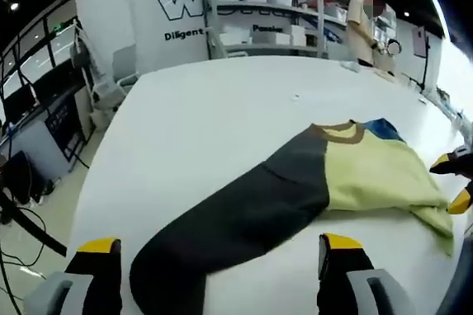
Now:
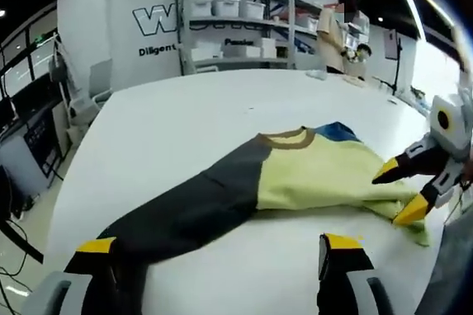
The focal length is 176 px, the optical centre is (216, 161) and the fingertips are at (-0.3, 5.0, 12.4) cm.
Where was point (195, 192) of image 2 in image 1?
[257, 187]
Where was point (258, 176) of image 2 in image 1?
[323, 171]
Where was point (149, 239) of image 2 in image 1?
[210, 245]
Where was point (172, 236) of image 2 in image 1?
[236, 239]
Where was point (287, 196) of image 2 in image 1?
[355, 196]
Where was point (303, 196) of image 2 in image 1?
[369, 197]
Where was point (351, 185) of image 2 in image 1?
[402, 187]
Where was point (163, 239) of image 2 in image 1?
[226, 244]
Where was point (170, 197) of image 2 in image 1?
[231, 192]
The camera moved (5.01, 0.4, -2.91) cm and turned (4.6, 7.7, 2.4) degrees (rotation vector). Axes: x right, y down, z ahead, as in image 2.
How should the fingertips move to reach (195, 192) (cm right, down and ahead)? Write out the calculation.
Same point in image 1: (257, 187)
Lens distortion: small
With the camera's turn undone = (257, 187) rotated by (-4.6, -7.7, -2.4) degrees = (234, 200)
Disparity in x = 234 - 195 = 39 px
Pixels from centre = 234 - 216 = 18 px
Depth = (focal length * move right - pixels from centre * move ahead) / disparity = (176 * 5.01 - 18 * (-2.91)) / 39 = (881.76 - (-52.38)) / 39 = 934.14 / 39 = 24.0 cm
Right of the camera ≈ -3.0 cm
Down from the camera ≈ 4.4 cm
Offset = (right, down, depth) - fingertips = (-3.0, 4.4, 24.0) - (-0.3, 5.0, 12.4) = (-2.7, -0.6, 11.6) cm
Between the fingers? no
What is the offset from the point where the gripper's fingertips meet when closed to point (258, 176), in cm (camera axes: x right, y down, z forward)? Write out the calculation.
Same point in image 1: (323, 171)
Lens distortion: too large to triangulate
Depth by eye ≈ 23.7 cm
Right of the camera ≈ 5.8 cm
Down from the camera ≈ 2.1 cm
Offset = (right, down, depth) - fingertips = (5.8, 2.1, 23.7) - (-0.3, 5.0, 12.4) = (6.1, -2.9, 11.3) cm
Between the fingers? no
